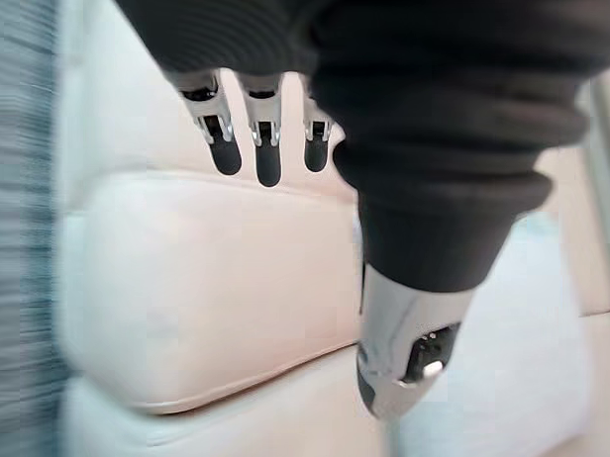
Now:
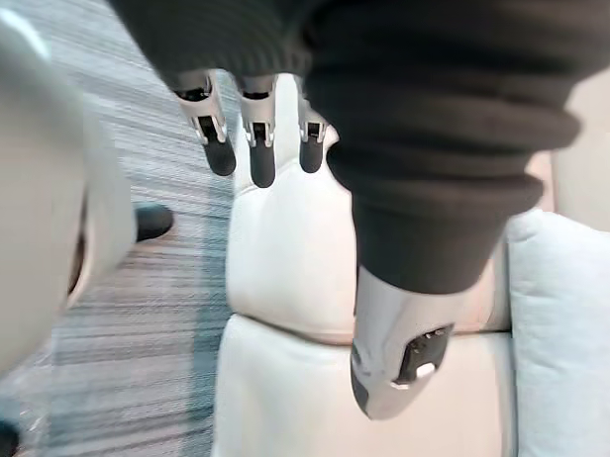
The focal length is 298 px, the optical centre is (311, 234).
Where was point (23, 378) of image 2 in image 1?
out of view
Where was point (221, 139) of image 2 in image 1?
on the gripper
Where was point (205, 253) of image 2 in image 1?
[33, 294]
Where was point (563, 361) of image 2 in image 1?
hidden
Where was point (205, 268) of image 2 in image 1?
[34, 313]
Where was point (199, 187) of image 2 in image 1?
[18, 212]
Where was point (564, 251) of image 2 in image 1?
hidden
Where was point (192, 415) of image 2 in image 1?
out of view
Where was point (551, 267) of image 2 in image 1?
hidden
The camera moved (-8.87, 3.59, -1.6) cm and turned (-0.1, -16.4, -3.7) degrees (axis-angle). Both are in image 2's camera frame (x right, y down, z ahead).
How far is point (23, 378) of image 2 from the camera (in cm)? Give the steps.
Same point in image 1: out of view, so can't triangulate
Depth ~ 46.3 cm
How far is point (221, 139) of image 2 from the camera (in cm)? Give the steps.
Same point in image 1: it moves with the camera, so can't triangulate
Depth ~ 14.9 cm
